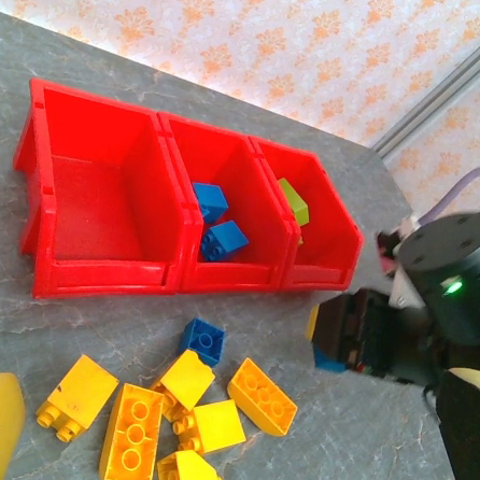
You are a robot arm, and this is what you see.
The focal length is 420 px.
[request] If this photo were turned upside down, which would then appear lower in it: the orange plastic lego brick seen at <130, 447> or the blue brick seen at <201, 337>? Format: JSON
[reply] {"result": "the blue brick"}
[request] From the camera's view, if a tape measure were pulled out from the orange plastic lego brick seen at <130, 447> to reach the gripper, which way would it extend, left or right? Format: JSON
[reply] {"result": "right"}
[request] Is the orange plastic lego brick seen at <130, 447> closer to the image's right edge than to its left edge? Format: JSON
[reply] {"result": "no"}
